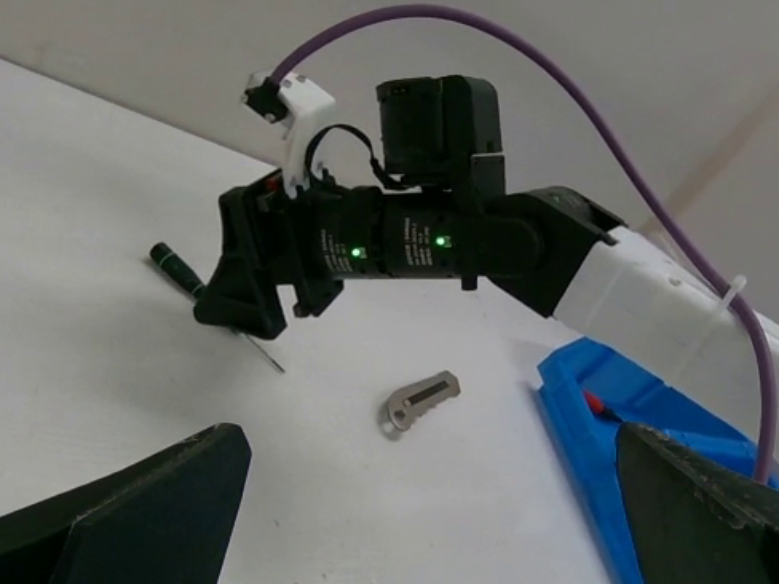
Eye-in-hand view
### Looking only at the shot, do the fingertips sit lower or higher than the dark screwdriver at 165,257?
Lower.

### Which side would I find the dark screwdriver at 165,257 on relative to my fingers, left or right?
Left.

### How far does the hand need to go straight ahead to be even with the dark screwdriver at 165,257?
Approximately 30.6 centimetres.

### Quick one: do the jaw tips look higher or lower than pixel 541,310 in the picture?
Lower.

